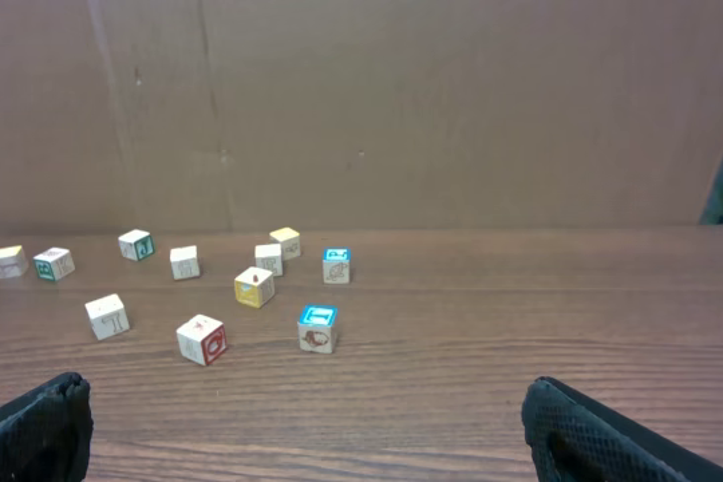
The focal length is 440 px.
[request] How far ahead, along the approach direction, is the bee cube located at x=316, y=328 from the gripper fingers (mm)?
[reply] Around 245 mm
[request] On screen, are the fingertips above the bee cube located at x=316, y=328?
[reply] No
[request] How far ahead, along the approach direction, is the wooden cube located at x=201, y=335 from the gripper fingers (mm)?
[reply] Around 236 mm
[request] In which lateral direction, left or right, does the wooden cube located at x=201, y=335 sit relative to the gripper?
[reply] Left
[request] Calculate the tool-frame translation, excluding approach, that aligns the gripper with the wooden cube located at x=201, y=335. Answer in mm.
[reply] 102 mm to the left, 161 mm down
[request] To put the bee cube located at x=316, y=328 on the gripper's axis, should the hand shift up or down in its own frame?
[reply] Down
